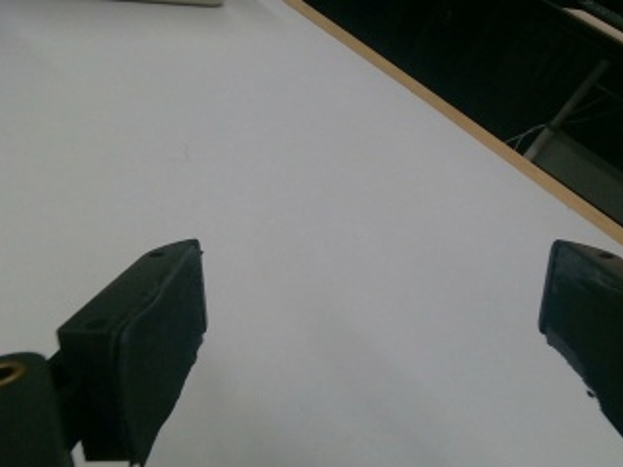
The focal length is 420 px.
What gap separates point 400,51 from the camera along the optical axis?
151.0 centimetres

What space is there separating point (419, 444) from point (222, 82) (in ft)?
0.934

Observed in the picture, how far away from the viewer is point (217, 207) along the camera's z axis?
0.769 ft

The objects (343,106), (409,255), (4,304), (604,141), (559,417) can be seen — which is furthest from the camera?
(604,141)

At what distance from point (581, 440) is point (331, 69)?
0.372 metres

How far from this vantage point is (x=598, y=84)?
1.390 meters

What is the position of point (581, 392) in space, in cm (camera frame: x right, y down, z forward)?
(15.0, 8.8, 22.5)

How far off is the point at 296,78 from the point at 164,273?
33.7cm

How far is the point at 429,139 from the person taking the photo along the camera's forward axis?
15.40 inches

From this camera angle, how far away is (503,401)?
0.204 metres

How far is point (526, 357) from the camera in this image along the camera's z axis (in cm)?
23.1

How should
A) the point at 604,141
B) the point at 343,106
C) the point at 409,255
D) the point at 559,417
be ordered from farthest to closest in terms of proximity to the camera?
the point at 604,141 → the point at 343,106 → the point at 409,255 → the point at 559,417

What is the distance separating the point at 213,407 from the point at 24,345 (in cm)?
7.0

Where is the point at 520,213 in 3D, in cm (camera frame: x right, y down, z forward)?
(17.9, -1.8, 35.0)

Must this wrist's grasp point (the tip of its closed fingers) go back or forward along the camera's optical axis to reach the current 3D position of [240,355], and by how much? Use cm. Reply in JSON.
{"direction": "forward", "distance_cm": 6.7}

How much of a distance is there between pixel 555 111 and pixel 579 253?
5.667ft

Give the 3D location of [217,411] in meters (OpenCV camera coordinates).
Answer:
(-0.035, 0.066, 0.160)

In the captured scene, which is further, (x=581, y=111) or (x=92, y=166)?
(x=581, y=111)

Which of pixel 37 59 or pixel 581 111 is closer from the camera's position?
pixel 37 59

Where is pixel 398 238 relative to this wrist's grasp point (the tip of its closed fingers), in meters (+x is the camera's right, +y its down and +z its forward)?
(0.040, -0.003, 0.157)

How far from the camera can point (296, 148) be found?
302mm

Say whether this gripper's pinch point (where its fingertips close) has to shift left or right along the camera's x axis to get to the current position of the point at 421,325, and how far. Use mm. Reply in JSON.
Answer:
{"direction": "right", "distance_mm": 43}

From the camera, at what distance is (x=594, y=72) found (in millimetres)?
1366

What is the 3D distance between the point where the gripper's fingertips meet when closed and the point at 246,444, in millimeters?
91

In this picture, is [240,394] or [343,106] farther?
[343,106]

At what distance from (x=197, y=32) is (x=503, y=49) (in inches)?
63.03

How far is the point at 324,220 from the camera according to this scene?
25.7 cm
